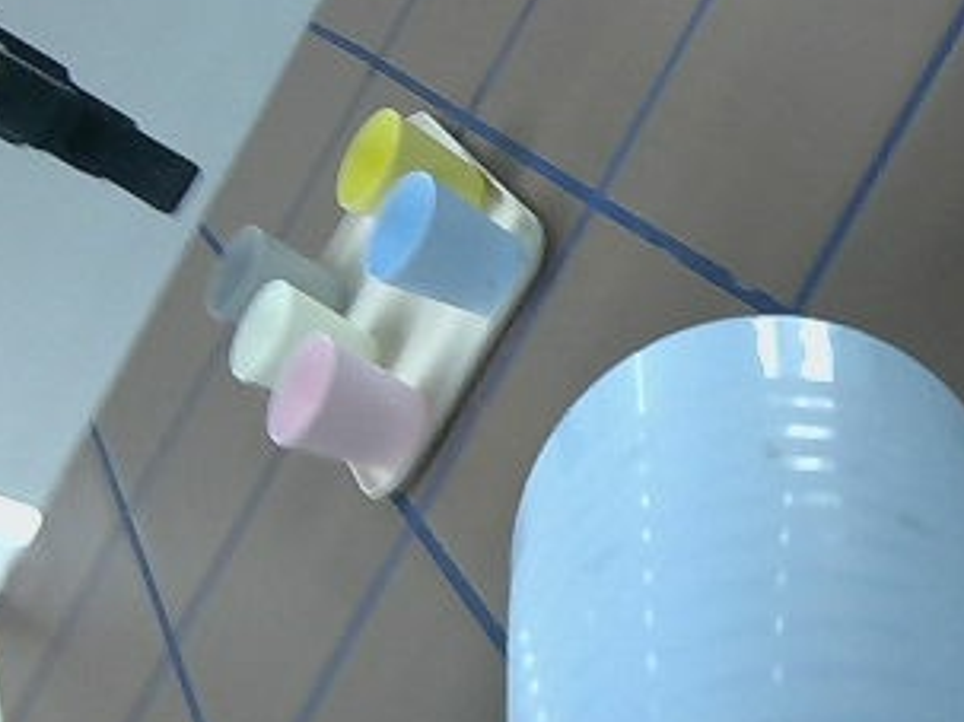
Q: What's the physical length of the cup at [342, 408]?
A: ~10.3 cm.
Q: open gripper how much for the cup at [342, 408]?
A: ~6.3 cm.
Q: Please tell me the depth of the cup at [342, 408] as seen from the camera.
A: ~94.2 cm.
